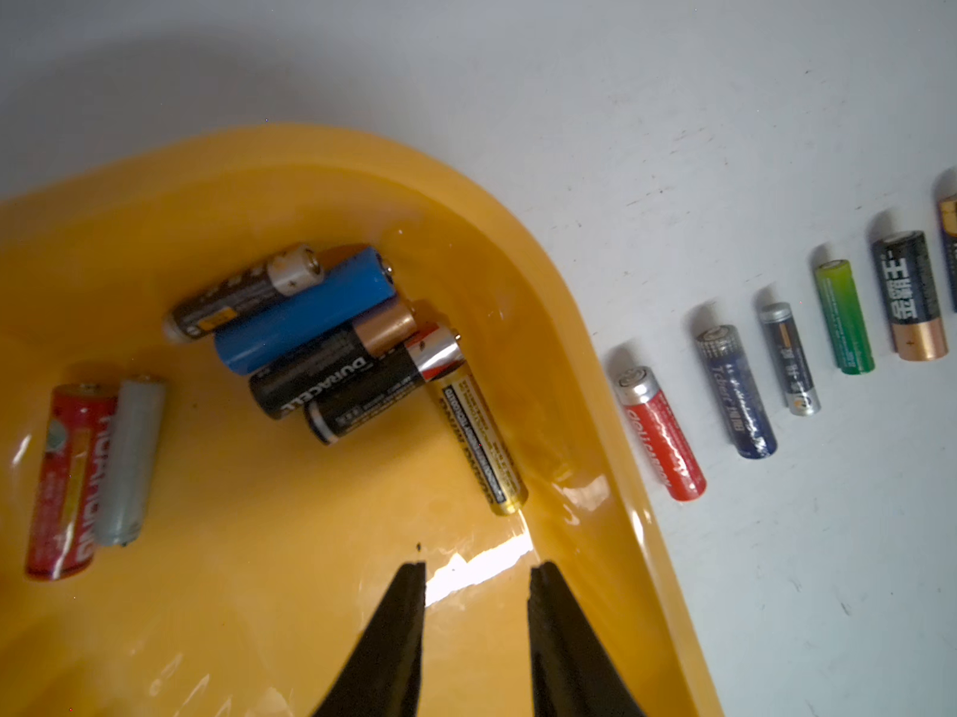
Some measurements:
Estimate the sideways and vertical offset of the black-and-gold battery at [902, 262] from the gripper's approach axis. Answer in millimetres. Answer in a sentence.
The alignment correction needed for the black-and-gold battery at [902, 262] in the gripper's own frame is 165mm to the right and 46mm up.
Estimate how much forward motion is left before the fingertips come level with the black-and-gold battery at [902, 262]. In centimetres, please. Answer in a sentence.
Moving straight along its axis, the tool tip reaches the level of the black-and-gold battery at [902, 262] after 9.3cm.
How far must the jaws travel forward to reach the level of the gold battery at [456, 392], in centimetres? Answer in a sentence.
Projected onto the approach axis, the distance from the fingertips to the gold battery at [456, 392] comes to 4.3cm.
